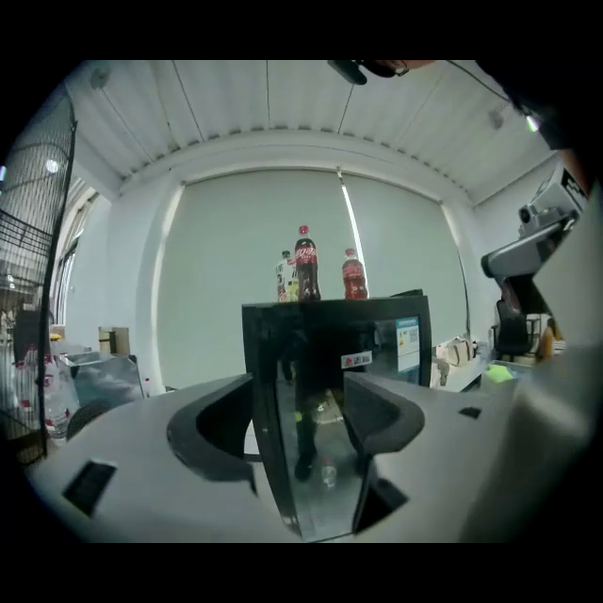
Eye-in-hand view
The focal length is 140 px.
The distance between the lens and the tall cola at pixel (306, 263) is 373 mm.
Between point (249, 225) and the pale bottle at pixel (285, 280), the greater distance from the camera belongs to point (249, 225).
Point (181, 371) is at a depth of 911 mm.
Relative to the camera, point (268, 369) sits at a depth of 210 mm.
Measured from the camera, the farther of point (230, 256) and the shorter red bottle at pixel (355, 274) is point (230, 256).
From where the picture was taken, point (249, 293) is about 1015 mm away.
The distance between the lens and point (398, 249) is 1151 mm.
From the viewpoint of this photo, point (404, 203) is 1222 mm away.
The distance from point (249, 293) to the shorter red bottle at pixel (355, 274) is 830 mm.
